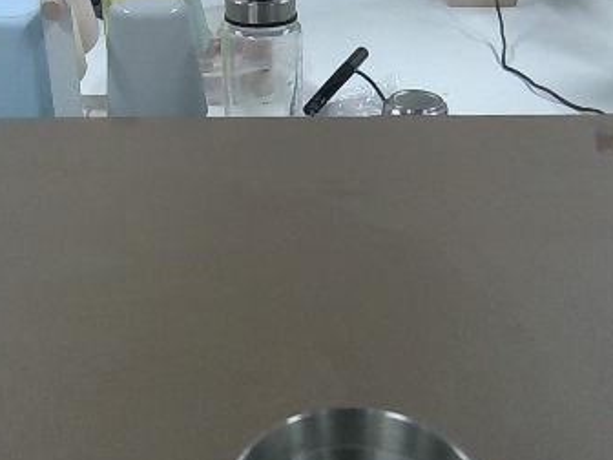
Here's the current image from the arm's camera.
The camera depth at the spot at 205,172 is 50.4 cm.
Seen from the camera, the spot at 84,126 lies at a depth of 55.4 cm.
Seen from the camera, the spot at 429,75 lies further off than the spot at 103,154 by about 41.4 cm.
Seen from the camera, of the spot at 526,407 and the spot at 500,35 the further one is the spot at 500,35.
Along the camera's viewing axis, the spot at 508,2 is 114.7 cm out.
A straight line from the spot at 429,75 to the spot at 84,126 would be 48.3 cm long.
The spot at 526,407 and the spot at 205,172 sit about 24.7 cm from each other.
The spot at 508,2 lies at a distance from the spot at 500,35 of about 12.1 cm.
